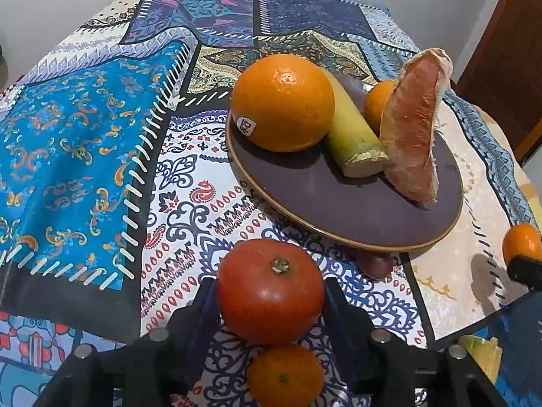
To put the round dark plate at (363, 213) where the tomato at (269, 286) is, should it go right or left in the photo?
left

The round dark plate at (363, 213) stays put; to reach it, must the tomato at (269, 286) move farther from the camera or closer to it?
farther

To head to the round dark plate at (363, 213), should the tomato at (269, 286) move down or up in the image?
up

